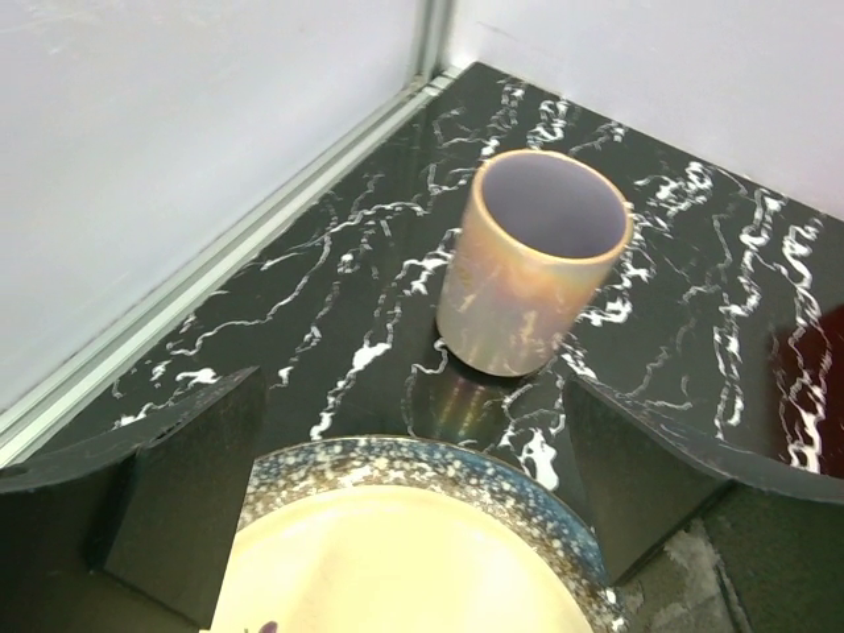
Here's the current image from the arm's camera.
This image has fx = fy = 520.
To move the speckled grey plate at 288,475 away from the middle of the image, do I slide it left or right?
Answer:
left
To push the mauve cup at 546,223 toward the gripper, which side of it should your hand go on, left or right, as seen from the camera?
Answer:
right
